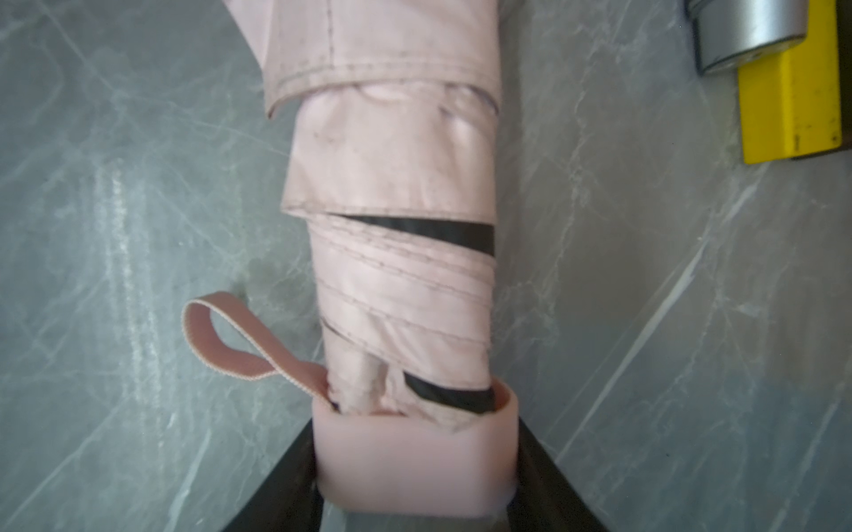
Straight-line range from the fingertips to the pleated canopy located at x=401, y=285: 2.3in.
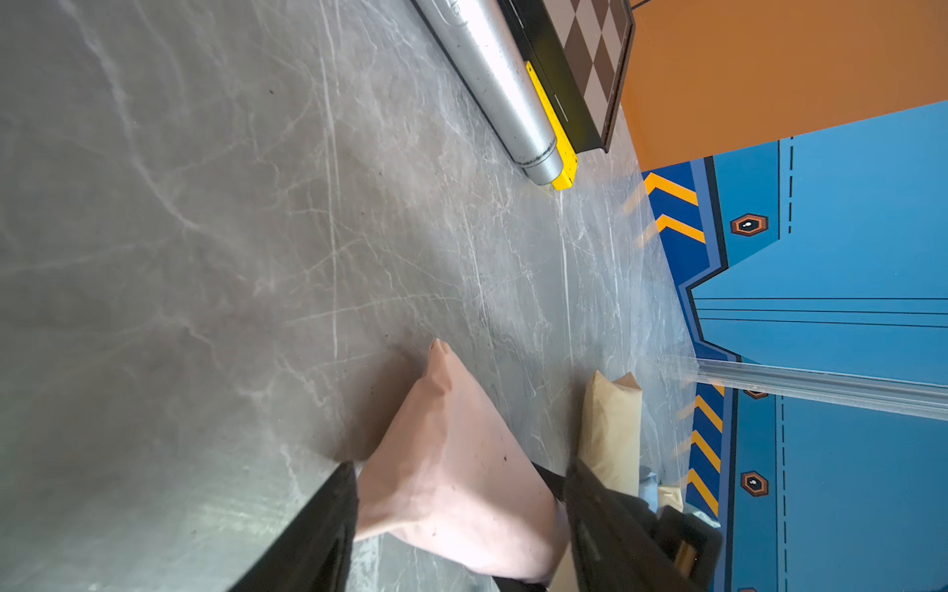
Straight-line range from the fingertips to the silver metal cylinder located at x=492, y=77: 7.3in.
